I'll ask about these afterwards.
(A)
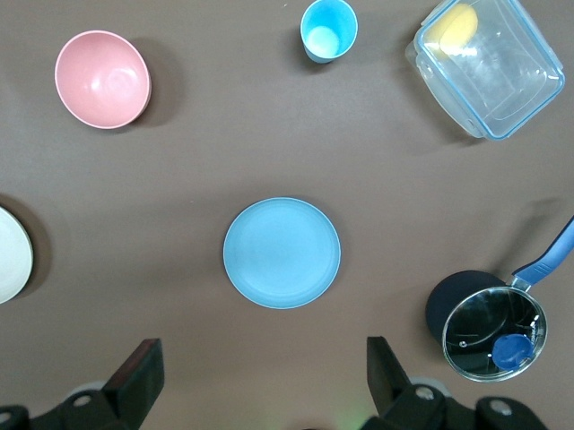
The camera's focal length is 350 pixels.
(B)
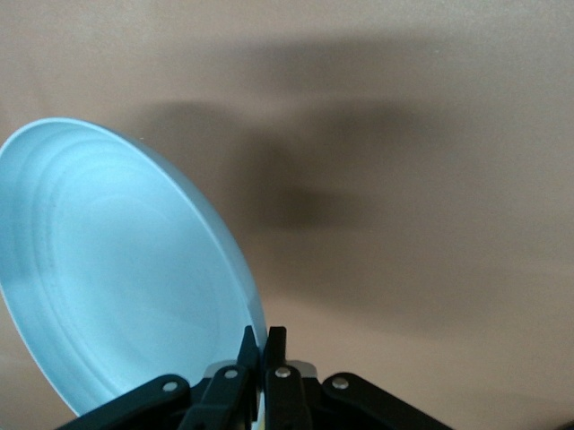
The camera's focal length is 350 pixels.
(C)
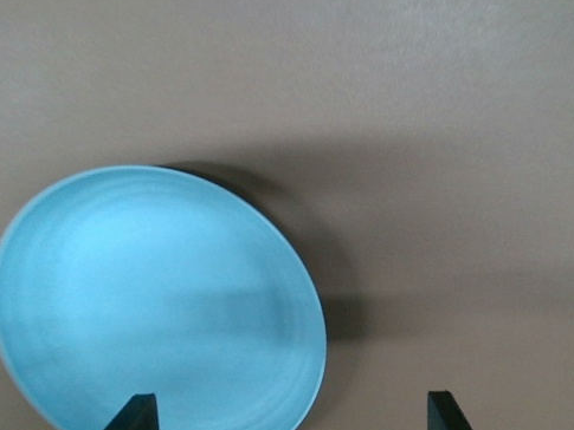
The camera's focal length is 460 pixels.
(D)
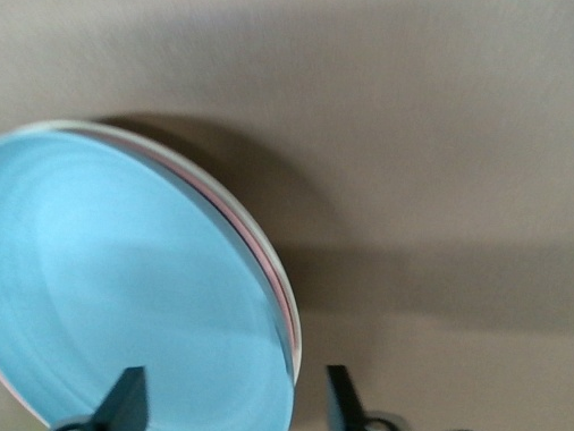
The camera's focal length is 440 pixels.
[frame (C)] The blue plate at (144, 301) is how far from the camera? about 0.299 m
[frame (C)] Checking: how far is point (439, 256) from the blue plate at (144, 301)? about 0.187 m
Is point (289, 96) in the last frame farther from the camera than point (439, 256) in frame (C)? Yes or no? no
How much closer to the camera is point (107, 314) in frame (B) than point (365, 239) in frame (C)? 0.044 m
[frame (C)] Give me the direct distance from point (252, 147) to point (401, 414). about 0.198 m
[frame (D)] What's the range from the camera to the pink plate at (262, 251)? about 0.176 m
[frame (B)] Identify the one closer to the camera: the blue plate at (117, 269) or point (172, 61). the blue plate at (117, 269)
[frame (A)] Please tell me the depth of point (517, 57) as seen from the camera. about 0.512 m
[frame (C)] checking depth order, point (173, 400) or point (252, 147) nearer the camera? point (252, 147)
